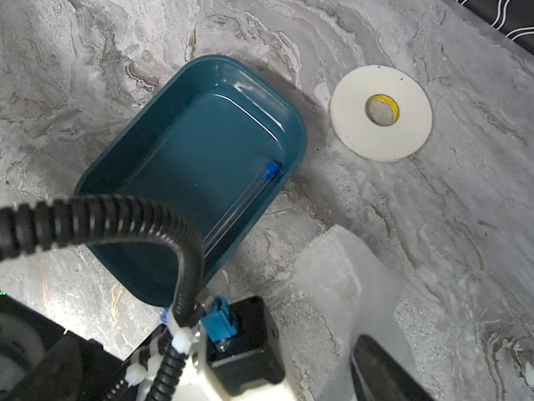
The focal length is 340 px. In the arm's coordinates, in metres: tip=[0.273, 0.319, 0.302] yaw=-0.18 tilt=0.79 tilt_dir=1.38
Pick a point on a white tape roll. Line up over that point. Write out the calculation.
White tape roll: pixel (378, 95)
Where the gripper would land: (218, 332)
Offset right in the picture ≈ 0.204 m
Offset up in the picture ≈ 0.240 m
Picture right, in the arm's axes = (cos(yaw), sin(yaw)) = (cos(-0.18), sin(-0.18)) = (0.984, -0.179)
Picture up, in the arm's axes = (-sin(yaw), cos(yaw)) = (0.179, 0.984)
Move = offset right × picture right + offset up × picture up = 0.204 × (0.984, -0.179) + 0.240 × (0.179, 0.984) = (0.244, 0.200) m
New position = tip + move = (0.273, 0.319) + (0.244, 0.200) = (0.517, 0.519) m
Distance to move = √(0.244² + 0.200²) = 0.315 m
Lined up before the move (within 0.02 m)? 0.315 ≥ 0.02, so no
